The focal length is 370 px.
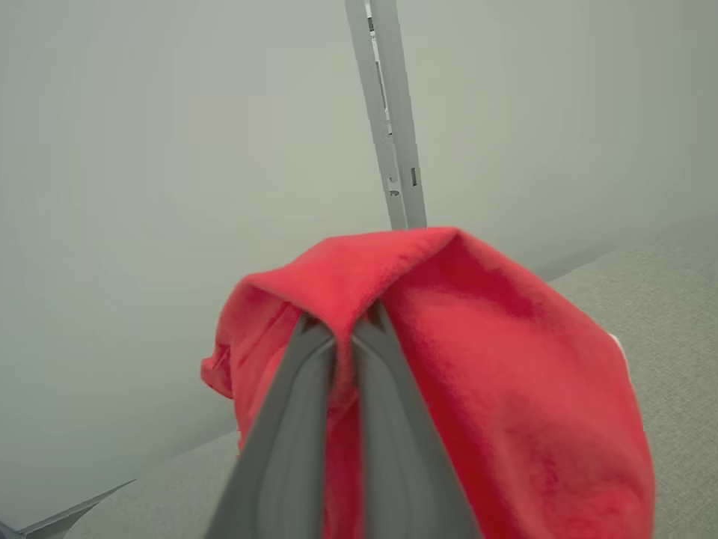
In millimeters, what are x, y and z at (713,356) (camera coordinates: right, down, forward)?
(389, 96, 416)

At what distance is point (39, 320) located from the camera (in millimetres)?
542

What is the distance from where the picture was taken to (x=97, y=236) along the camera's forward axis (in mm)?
522

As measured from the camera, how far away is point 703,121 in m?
0.862

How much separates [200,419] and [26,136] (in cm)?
58.9

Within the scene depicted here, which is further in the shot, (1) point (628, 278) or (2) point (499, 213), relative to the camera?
(2) point (499, 213)

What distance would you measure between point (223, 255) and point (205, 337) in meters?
0.167

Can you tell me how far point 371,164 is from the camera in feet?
2.070

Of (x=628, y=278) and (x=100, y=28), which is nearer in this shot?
(x=100, y=28)

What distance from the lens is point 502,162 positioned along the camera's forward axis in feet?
2.372

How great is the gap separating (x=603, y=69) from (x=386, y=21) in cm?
46.2

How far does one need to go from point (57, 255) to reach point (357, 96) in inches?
20.64

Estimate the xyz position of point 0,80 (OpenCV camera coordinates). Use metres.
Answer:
(-0.436, -0.231, 0.389)

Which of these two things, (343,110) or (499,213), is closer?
(343,110)

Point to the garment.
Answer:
(511,374)

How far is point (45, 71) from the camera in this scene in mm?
406

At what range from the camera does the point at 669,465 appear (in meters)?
0.333

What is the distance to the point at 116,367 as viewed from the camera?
625 mm
